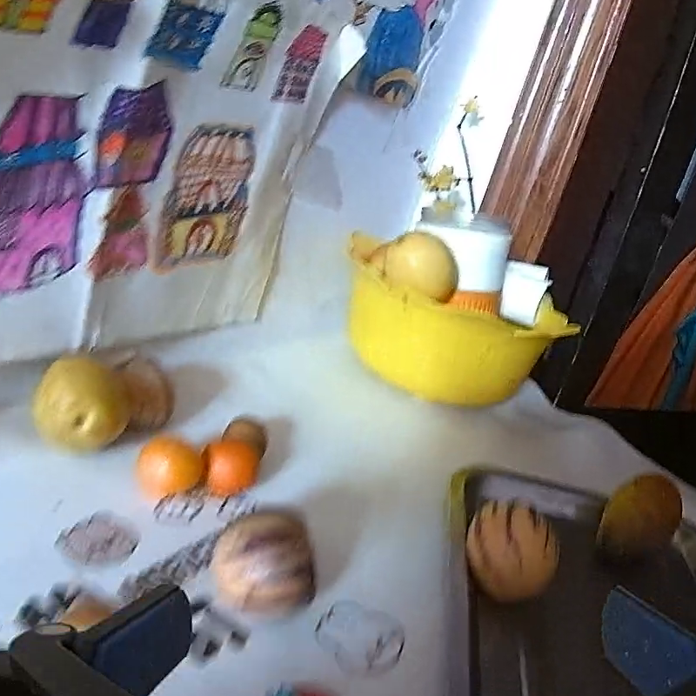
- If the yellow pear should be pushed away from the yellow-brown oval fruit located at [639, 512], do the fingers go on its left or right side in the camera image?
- right
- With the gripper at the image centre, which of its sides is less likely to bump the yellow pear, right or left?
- right
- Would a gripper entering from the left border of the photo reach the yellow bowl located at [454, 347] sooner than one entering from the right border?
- no
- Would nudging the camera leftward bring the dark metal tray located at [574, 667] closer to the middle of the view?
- no
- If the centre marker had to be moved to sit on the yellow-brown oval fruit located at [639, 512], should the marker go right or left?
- right
